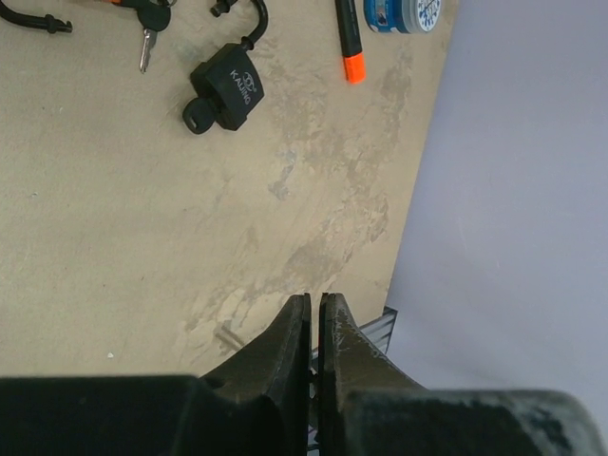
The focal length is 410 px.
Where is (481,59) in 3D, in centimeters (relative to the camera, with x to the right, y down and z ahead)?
(30.6, -29.1, 67.9)

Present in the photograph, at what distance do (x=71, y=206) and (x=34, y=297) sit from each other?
0.227 ft

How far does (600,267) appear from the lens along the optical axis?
0.579 meters

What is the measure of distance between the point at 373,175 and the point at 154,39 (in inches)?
14.57

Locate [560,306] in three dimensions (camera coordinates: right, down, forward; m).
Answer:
(0.412, 0.126, 0.617)

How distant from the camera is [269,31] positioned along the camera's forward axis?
0.387 m

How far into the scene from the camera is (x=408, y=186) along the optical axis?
0.709 metres

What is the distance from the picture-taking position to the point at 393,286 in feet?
2.659

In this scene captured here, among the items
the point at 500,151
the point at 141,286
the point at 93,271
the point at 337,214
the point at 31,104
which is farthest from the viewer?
the point at 500,151

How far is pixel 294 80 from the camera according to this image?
1.404 ft

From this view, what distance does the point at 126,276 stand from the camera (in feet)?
1.155

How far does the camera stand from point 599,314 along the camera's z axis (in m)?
0.581

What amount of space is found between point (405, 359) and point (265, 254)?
18.58 inches

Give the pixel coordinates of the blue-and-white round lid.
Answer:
(404,11)

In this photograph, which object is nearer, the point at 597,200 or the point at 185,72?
the point at 185,72

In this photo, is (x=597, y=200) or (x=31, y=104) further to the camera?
(x=597, y=200)

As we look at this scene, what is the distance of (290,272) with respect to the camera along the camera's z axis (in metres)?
0.522

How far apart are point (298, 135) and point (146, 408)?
443 mm
